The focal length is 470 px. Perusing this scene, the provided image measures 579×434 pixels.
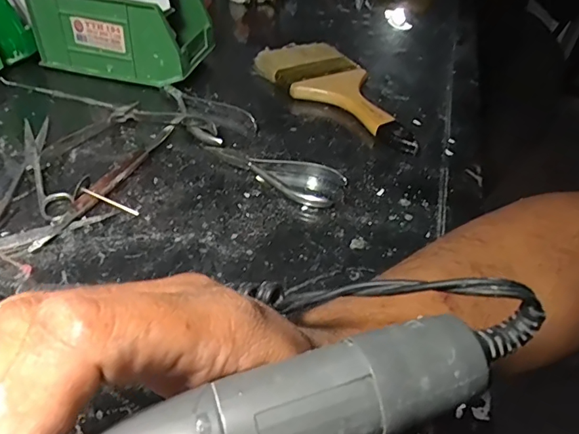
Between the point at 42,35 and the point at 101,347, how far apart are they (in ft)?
1.647

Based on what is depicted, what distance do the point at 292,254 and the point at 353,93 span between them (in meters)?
0.230

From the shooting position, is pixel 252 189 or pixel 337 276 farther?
pixel 252 189

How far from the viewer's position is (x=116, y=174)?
36.8cm

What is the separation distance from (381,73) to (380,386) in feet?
1.644

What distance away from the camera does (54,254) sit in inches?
12.22

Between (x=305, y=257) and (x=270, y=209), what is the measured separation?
5.5 centimetres

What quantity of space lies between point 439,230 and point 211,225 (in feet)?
0.575

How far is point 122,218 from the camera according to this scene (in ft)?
1.120

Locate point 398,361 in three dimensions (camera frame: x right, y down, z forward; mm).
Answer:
(28, 38, 122)

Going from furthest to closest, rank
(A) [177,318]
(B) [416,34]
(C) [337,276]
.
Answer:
(B) [416,34], (C) [337,276], (A) [177,318]

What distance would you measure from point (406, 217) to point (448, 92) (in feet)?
0.810

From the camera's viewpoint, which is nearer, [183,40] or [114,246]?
[114,246]

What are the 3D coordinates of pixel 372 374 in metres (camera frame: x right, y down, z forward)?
(0.021, 0.040, 0.121)

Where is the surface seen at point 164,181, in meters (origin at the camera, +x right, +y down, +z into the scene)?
(-0.102, -0.029, 0.380)

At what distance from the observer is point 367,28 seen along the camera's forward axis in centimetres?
69.8

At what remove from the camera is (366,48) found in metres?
0.637

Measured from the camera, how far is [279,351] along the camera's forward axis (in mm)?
137

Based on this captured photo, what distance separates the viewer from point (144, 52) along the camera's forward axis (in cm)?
47.8

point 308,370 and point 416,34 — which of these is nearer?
point 308,370

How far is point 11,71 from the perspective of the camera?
51.2cm

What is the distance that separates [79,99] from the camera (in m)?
0.465

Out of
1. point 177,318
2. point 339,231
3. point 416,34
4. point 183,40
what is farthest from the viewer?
point 416,34
